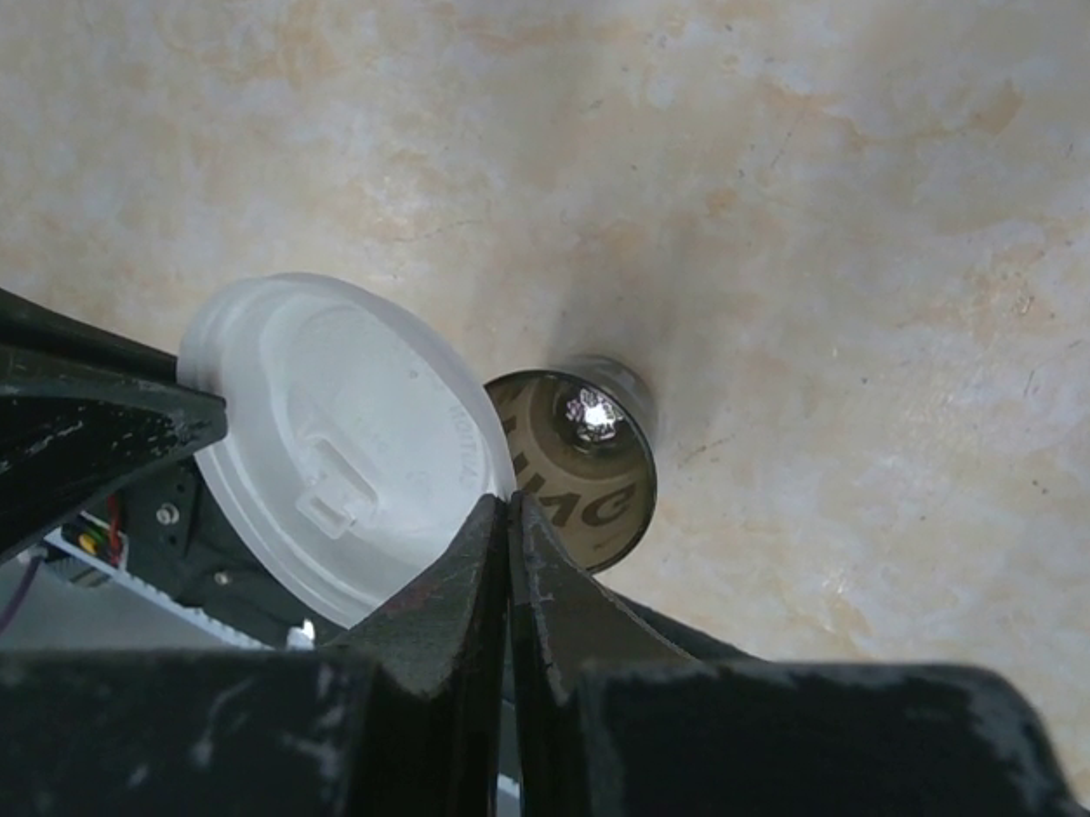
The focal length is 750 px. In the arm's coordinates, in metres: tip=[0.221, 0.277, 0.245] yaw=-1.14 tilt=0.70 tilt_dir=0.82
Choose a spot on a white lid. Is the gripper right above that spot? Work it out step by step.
White lid: at (357, 461)
Going straight down, the gripper lands at: (664, 345)
Offset right in the picture ≈ -0.044 m
Offset up in the picture ≈ 0.000 m
Picture right, in the arm's axes = (cos(yaw), sin(yaw)) = (cos(-1.14), sin(-1.14)) = (0.418, -0.909)
Picture up, in the arm's axes = (-sin(yaw), cos(yaw)) = (0.909, 0.418)
Move = offset right × picture right + offset up × picture up = -0.044 × (0.418, -0.909) + 0.000 × (0.909, 0.418) = (-0.018, 0.040) m
Goal = tip + move = (0.221, 0.277) + (-0.018, 0.040) = (0.203, 0.317) m
Length of the move = √((-0.018)² + 0.040²) = 0.044 m
Lined up (within 0.02 m)? 0.044 ≥ 0.02, so no
